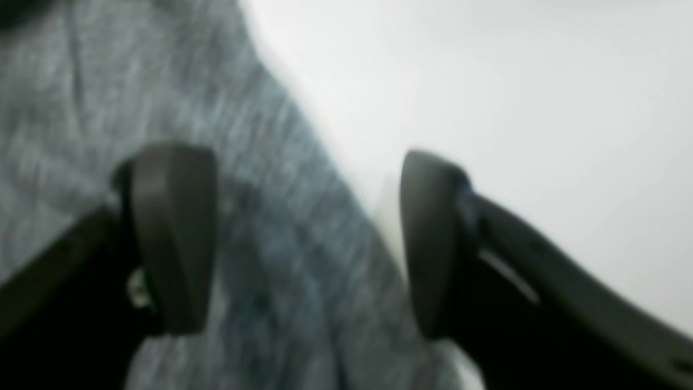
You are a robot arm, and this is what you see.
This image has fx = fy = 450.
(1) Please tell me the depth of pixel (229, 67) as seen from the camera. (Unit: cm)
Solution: It's roughly 12.0 cm from the lens.
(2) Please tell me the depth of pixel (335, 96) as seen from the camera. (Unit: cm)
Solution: It's roughly 12.7 cm from the lens.
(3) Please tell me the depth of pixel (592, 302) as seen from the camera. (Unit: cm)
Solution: It's roughly 6.6 cm from the lens.
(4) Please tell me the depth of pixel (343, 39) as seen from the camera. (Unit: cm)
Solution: It's roughly 13.0 cm from the lens.
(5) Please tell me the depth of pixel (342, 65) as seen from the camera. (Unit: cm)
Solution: It's roughly 12.8 cm from the lens.
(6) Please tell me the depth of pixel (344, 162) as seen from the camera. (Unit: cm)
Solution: It's roughly 11.7 cm from the lens.
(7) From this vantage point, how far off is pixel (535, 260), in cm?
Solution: It's roughly 7.3 cm from the lens.
